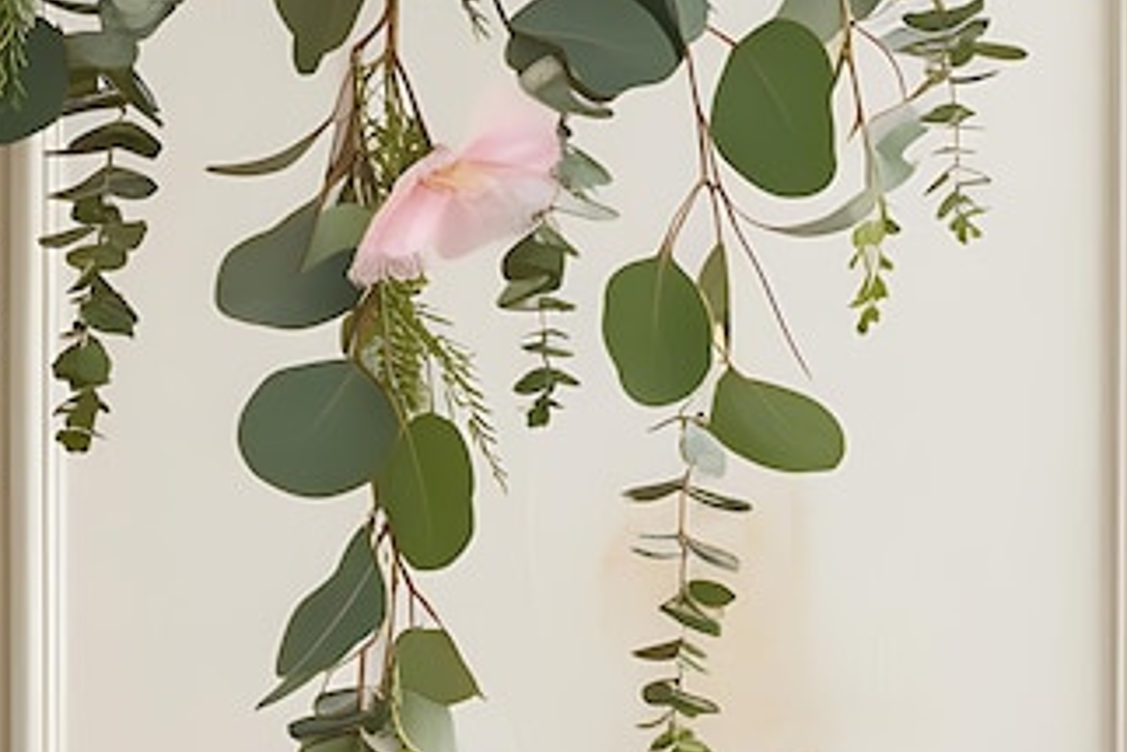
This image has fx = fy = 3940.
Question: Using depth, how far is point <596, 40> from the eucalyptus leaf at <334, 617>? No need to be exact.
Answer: 0.2 m

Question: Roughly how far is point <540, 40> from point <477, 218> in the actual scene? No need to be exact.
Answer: 0.1 m

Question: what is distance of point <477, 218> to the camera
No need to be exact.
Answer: 1.3 m

